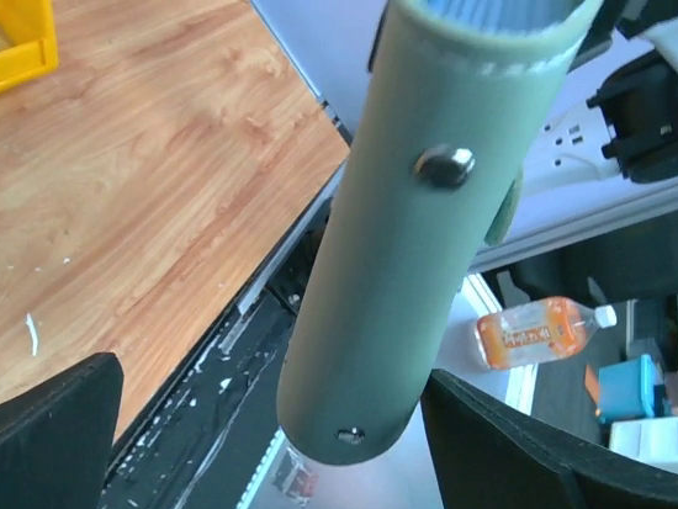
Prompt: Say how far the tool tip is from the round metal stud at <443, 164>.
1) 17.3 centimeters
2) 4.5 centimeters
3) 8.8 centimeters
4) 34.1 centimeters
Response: 3

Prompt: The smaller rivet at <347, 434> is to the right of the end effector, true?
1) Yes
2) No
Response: 1

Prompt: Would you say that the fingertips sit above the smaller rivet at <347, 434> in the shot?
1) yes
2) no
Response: 1

